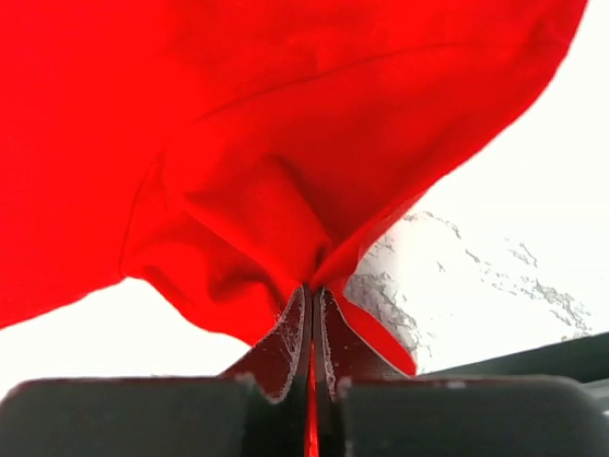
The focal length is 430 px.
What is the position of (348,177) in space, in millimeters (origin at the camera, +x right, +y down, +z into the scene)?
(17, -19, 162)

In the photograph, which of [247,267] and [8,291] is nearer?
[247,267]

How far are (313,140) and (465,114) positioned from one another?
55 mm

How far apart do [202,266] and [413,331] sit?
0.301 feet

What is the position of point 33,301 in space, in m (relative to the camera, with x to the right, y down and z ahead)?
(-0.124, 0.033, 0.196)

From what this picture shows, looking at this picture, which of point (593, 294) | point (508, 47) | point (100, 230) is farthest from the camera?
point (100, 230)

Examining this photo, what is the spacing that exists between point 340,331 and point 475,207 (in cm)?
8.7

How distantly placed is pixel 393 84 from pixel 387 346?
0.332 feet

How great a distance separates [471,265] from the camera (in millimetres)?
166

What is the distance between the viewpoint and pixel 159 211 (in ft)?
0.579

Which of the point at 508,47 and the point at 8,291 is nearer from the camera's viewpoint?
the point at 508,47

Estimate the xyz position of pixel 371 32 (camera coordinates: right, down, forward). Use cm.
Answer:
(2.3, -6.7, 14.7)

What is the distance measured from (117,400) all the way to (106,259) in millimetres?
169

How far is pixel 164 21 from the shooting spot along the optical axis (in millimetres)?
152

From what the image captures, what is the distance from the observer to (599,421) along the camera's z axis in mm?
31

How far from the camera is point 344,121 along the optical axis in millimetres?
155

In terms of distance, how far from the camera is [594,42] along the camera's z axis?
140mm

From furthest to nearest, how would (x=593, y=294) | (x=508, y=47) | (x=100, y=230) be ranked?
(x=100, y=230) → (x=593, y=294) → (x=508, y=47)

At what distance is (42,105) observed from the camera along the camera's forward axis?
17.0 cm

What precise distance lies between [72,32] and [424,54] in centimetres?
12.6

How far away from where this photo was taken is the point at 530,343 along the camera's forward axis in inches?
6.77

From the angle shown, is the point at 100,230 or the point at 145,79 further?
the point at 100,230

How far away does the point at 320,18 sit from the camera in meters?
0.146
